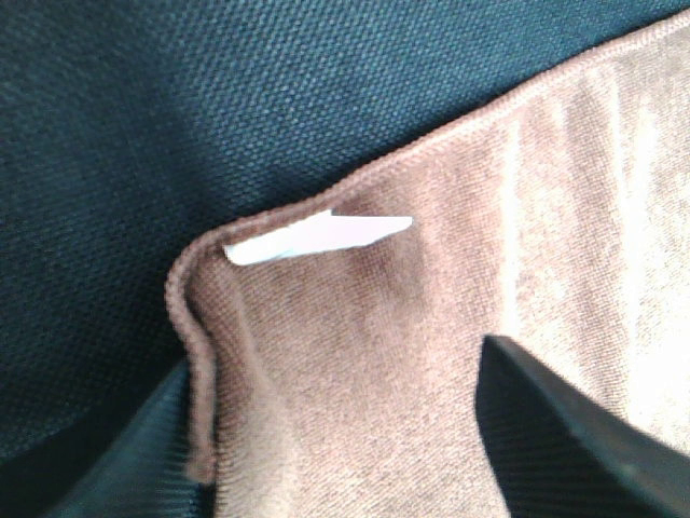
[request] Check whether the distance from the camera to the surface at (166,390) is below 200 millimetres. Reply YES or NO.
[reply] YES
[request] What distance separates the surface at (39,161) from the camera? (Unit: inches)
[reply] 3.7 inches
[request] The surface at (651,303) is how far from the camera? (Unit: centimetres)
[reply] 18.1 centimetres
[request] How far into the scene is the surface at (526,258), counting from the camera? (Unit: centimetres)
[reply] 15.3 centimetres
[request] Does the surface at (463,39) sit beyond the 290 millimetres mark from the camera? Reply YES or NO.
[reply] NO
